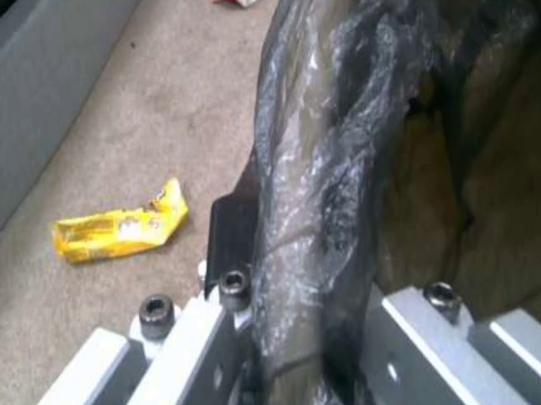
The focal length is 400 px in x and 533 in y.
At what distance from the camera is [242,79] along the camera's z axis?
758 mm

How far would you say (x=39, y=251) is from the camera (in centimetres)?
57.7

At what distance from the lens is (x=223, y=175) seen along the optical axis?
64.2cm

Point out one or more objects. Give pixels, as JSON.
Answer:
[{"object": "folded liner", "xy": [336, 120]}]

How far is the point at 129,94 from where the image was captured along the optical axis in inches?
29.52

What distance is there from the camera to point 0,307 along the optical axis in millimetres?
532

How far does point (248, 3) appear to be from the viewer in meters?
0.884

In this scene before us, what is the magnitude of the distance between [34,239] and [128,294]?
0.179 meters

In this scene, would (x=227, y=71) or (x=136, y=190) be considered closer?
(x=136, y=190)

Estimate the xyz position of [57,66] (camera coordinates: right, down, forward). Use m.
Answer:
(-0.362, -0.173, 0.645)

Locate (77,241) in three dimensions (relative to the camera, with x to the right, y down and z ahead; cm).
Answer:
(-26.7, 4.1, 53.9)

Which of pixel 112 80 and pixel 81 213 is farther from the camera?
pixel 112 80

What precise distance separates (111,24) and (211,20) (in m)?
0.213

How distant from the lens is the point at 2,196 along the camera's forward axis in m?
0.579

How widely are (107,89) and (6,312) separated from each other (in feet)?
1.202

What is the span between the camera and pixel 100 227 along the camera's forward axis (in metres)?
0.546

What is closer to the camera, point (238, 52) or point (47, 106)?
point (47, 106)

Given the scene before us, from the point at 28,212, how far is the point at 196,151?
28.0cm
